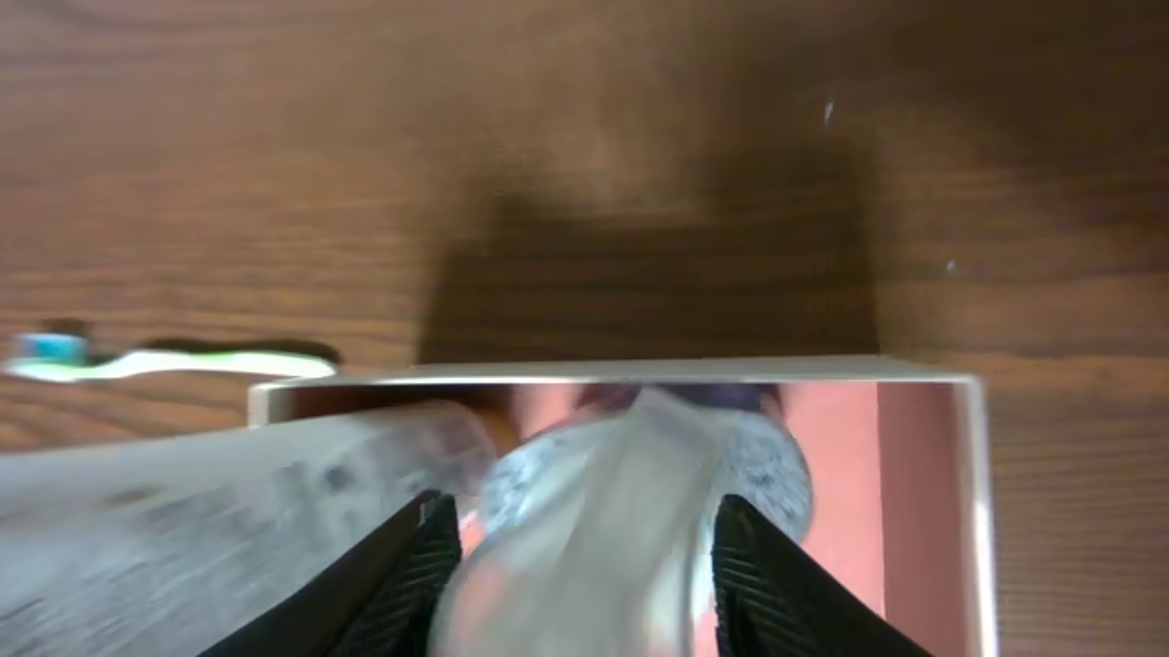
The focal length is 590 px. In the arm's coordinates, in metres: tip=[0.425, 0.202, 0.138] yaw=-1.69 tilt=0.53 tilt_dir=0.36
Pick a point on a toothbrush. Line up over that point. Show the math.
Toothbrush: at (50, 358)
Where the gripper would land: (581, 538)
Gap right in the picture ≈ -0.318 m
Gap up in the picture ≈ 0.023 m
Picture right, in the arm's axes = (cos(yaw), sin(yaw)) = (cos(-1.69), sin(-1.69)) = (-0.119, -0.993)
Picture up, in the arm's axes = (-sin(yaw), cos(yaw)) = (0.993, -0.119)
Move = gap right × picture right + gap up × picture up = -0.318 × (-0.119, -0.993) + 0.023 × (0.993, -0.119) = (0.061, 0.313) m
New position = tip + move = (0.425, 0.202) + (0.061, 0.313) = (0.486, 0.515) m
Distance to move = √(0.061² + 0.313²) = 0.319 m
Already lined up (within 0.02 m)? 0.319 ≥ 0.02, so no
